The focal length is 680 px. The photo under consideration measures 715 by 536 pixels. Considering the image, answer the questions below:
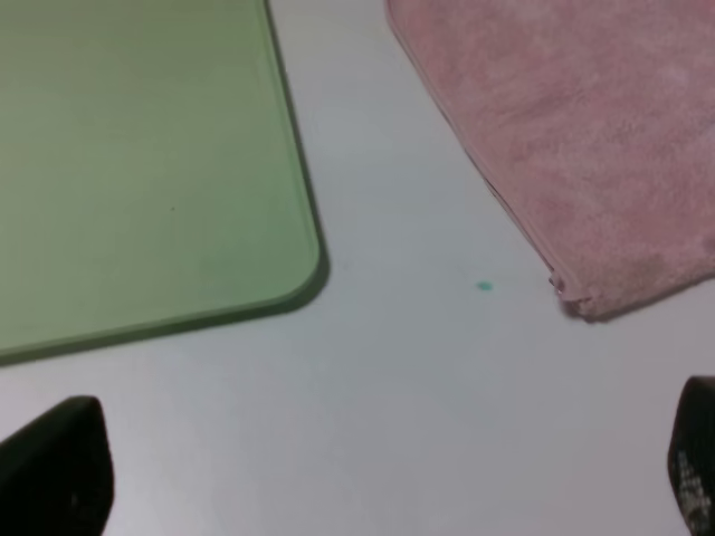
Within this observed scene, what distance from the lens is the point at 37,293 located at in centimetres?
38.2

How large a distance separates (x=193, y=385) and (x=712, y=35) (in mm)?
401

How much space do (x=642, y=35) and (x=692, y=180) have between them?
121mm

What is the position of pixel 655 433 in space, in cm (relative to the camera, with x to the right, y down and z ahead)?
(14.7, 8.5, 33.9)

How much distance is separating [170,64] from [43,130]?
0.311ft

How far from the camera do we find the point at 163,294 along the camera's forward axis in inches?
15.25

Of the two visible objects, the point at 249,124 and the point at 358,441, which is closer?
the point at 358,441

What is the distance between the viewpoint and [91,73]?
0.460 m

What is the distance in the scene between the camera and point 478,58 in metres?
0.464

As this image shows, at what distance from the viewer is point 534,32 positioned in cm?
47.1

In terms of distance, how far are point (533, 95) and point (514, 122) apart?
1.02 inches

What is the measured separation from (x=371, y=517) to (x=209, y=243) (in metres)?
0.178

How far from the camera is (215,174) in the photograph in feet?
1.392

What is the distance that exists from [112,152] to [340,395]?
0.702 ft

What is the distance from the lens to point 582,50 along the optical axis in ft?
1.506

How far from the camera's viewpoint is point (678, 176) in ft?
1.328

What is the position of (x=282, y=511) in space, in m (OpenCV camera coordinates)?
(-0.035, 0.119, 0.324)

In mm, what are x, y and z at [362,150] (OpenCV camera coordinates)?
(4, -74, 452)

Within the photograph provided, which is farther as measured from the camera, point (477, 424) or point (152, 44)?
point (152, 44)

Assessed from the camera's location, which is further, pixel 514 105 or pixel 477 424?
pixel 514 105

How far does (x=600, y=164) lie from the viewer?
16.35 inches
